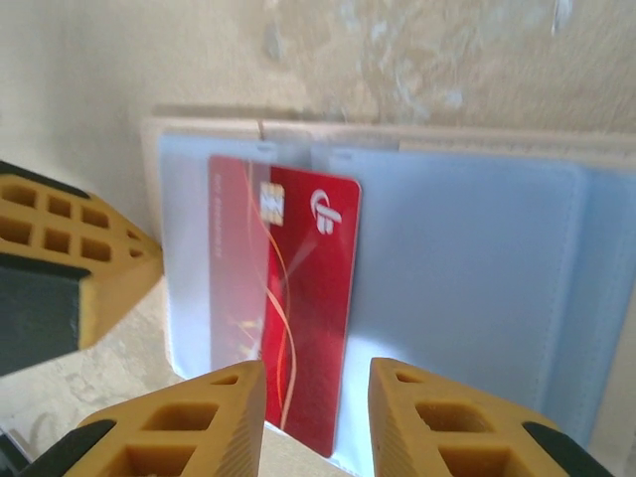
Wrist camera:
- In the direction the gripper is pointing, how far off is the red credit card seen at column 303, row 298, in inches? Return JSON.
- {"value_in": 0.9}
